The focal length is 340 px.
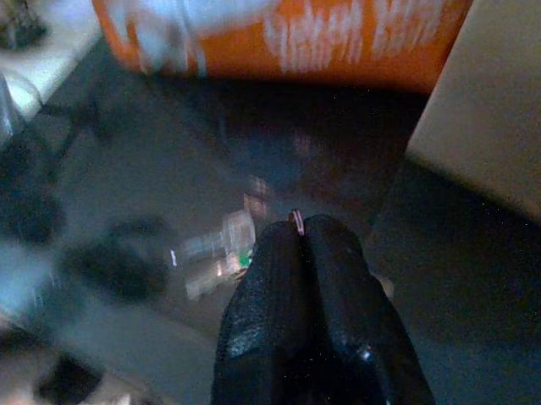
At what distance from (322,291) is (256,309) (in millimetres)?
13

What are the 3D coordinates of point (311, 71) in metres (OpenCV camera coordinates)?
(0.031, -0.099, 0.258)

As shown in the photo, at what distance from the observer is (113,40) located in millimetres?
288

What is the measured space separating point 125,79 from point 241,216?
0.185m

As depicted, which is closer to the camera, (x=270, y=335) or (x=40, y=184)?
(x=270, y=335)

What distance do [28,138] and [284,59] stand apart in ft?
0.750

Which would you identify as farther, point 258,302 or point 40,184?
point 40,184

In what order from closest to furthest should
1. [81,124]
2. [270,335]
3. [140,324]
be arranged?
1. [270,335]
2. [140,324]
3. [81,124]

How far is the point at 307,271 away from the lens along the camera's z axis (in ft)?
0.245

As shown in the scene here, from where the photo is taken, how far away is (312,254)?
0.078 meters

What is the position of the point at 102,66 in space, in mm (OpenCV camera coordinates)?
(-161, -130, 324)

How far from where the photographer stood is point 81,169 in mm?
269

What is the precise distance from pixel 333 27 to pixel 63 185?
0.755ft

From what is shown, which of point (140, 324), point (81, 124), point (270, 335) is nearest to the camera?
point (270, 335)

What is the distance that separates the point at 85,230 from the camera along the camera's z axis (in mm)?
243

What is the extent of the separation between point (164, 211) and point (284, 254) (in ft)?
0.599

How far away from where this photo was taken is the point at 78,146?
282 mm

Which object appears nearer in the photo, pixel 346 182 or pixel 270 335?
pixel 270 335

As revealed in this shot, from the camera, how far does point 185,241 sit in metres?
0.226

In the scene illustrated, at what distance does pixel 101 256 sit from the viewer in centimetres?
23.2

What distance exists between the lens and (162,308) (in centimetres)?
21.1

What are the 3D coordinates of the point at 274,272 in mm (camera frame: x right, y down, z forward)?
(1, 14, 69)

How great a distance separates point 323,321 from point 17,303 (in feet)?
0.805
